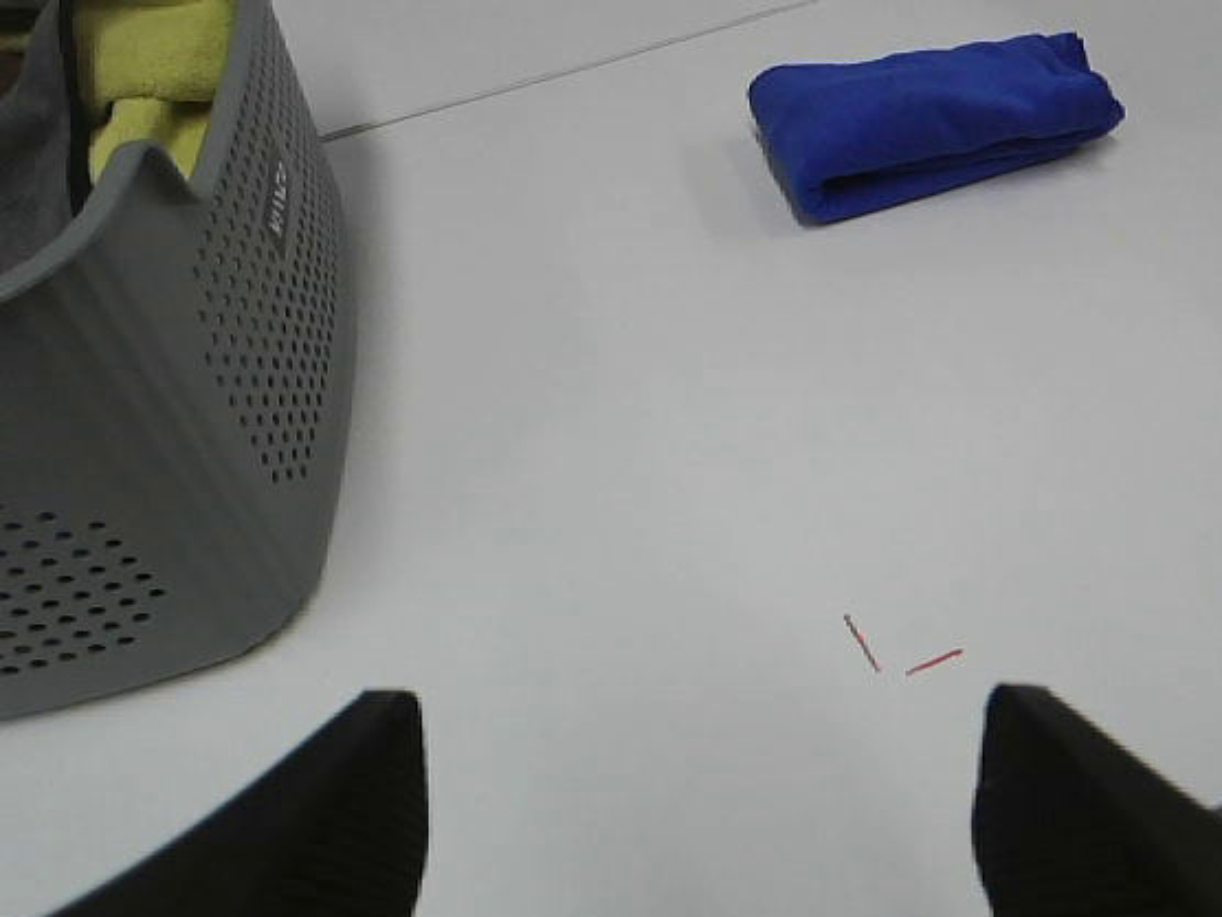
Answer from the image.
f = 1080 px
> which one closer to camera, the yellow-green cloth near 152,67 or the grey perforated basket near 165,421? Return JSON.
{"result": "grey perforated basket"}
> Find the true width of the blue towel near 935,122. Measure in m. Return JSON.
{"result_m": 0.073}
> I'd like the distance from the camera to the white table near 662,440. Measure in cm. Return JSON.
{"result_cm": 49.2}
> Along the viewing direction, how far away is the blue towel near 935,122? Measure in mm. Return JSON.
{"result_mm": 558}
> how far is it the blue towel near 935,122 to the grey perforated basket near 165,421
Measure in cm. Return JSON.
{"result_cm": 39.6}
